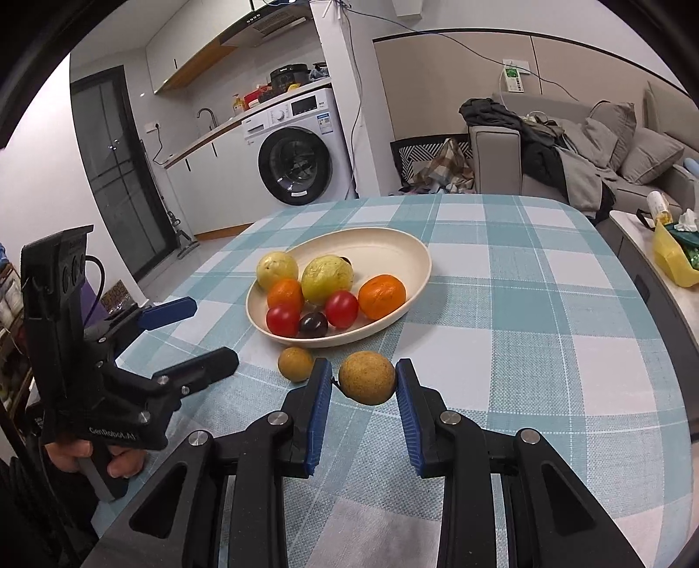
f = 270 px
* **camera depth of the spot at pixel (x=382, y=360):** 0.12 m
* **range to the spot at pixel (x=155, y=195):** 2.04 m
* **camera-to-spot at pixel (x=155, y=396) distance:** 0.10 m
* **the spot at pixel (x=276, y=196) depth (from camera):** 1.63 m
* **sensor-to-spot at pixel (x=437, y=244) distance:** 0.33 m
